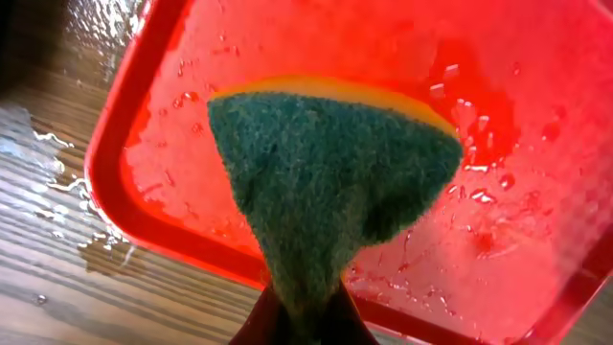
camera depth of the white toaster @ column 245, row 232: not in frame
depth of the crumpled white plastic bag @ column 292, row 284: not in view
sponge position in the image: column 326, row 182
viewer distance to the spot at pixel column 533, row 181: 10 inches
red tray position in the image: column 565, row 106
